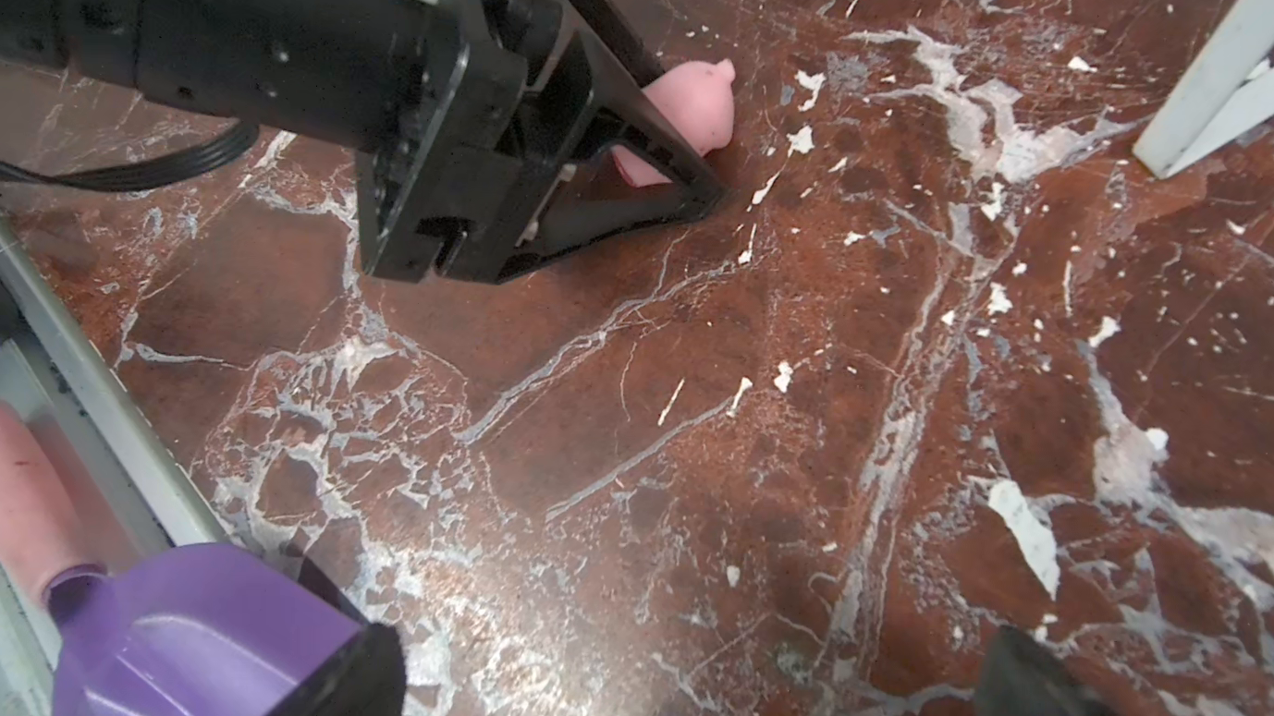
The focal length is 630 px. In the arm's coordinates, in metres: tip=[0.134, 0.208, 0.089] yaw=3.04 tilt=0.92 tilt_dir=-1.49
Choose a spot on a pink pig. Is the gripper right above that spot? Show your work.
Pink pig: at (696, 109)
Where the gripper would land: (746, 630)
Offset right in the picture ~ -0.006 m
Offset up in the picture ~ 0.148 m
Picture right, in the arm's axes = (cos(yaw), sin(yaw)) = (cos(3.04), sin(3.04)) = (-0.995, 0.101)
Picture up, in the arm's axes = (-sin(yaw), cos(yaw)) = (-0.101, -0.995)
Move = offset right * picture right + offset up * picture up = -0.006 * (-0.995, 0.101) + 0.148 * (-0.101, -0.995) = (-0.009, -0.148) m
New position = tip + move = (0.134, 0.208) + (-0.009, -0.148) = (0.125, 0.060) m
Distance to move = sqrt((-0.009)**2 + (-0.148)**2) = 0.148 m
Lined up (within 0.02 m)? 0.148 >= 0.02, so no
